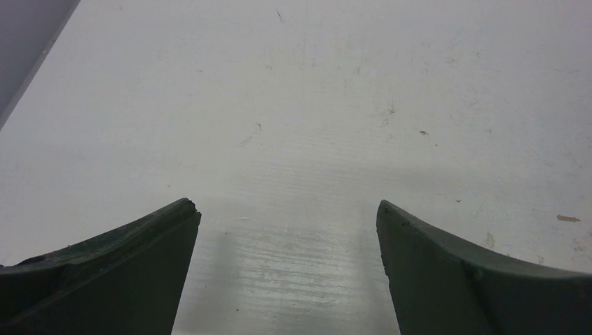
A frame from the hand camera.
The table at pixel x=314, y=105 or point x=445, y=250: which one is nearer the camera?
Options: the table at pixel x=314, y=105 | point x=445, y=250
-> point x=445, y=250
I need to know: is point x=86, y=209 over 40 centimeters from the camera?
Options: Yes | No
-> No
Give the depth of point x=371, y=151 relative to the camera.
Options: 10 centimeters | 41 centimeters | 20 centimeters | 82 centimeters
-> 20 centimeters
need distance point x=371, y=151 to the table at pixel x=314, y=105
Options: 5 centimeters | 3 centimeters
-> 5 centimeters
Roughly how far is point x=86, y=209 from point x=445, y=250 in the actual scene?
Options: 13 centimeters | 21 centimeters
-> 21 centimeters
